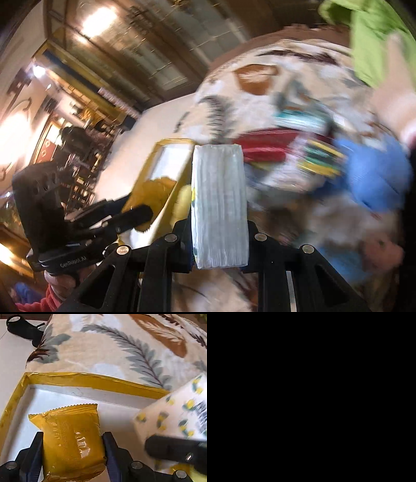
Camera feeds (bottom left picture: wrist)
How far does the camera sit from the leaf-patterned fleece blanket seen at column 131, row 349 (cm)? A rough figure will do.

26

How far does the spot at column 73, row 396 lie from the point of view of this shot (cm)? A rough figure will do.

18

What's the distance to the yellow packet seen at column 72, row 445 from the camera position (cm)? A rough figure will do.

10

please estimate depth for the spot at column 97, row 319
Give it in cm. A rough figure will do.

29

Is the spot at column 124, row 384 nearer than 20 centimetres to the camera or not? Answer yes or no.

yes

